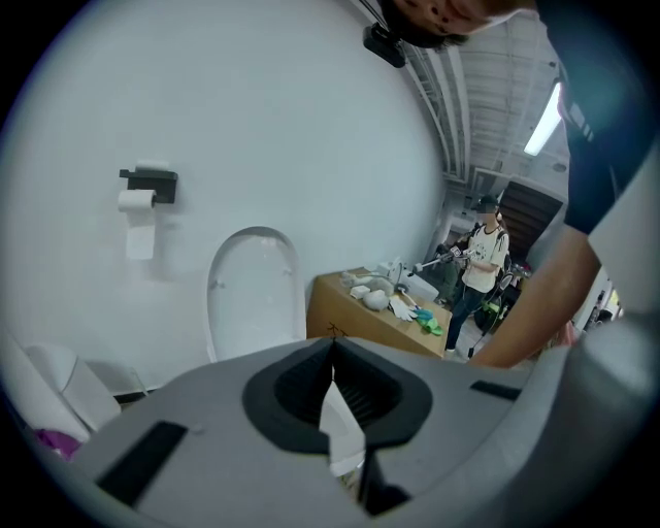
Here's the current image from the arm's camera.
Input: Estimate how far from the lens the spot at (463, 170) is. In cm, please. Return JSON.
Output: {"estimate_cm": 226.6}
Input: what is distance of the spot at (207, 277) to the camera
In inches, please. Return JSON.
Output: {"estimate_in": 13.6}
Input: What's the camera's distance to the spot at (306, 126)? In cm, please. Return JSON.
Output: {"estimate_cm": 58.1}
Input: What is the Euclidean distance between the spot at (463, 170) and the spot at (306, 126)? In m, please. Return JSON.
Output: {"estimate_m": 3.439}
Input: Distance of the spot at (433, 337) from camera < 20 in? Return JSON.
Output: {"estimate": false}
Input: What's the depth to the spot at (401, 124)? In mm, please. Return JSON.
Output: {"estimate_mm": 1062}
